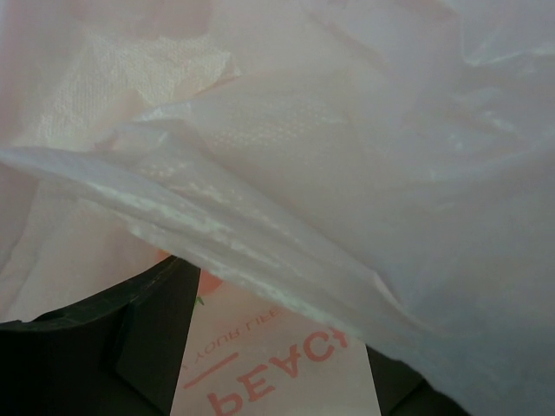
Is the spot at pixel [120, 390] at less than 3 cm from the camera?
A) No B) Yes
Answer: A
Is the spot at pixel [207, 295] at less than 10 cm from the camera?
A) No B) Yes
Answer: A
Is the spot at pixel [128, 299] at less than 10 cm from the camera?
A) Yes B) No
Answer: A
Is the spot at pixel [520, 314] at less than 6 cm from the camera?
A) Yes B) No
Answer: B
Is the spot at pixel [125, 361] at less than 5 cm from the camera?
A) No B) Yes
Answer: A
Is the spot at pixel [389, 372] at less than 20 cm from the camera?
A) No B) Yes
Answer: B
